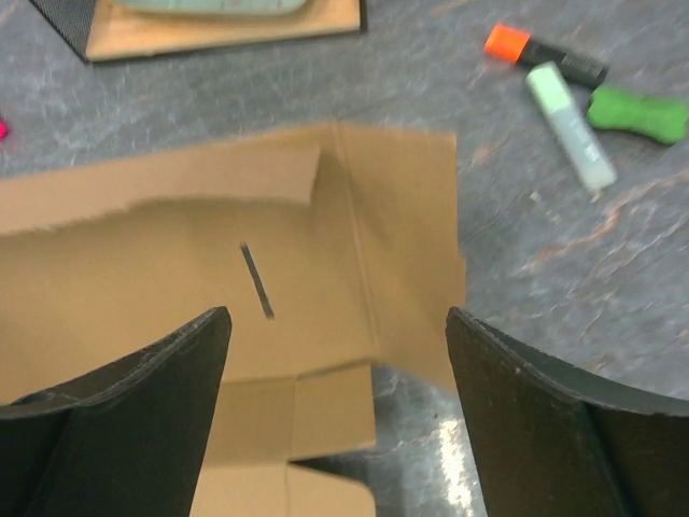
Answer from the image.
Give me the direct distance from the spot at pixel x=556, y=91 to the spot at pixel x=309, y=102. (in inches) 8.5 in
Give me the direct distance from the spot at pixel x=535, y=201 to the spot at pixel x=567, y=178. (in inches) 1.4 in
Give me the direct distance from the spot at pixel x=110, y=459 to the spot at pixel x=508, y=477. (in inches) 3.3 in
